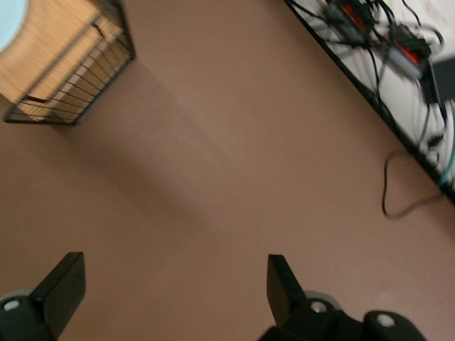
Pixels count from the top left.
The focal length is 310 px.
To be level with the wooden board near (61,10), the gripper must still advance 22.2 cm.
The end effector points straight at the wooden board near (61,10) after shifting 14.8 cm left and 19.7 cm up.
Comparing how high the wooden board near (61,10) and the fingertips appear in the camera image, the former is higher.
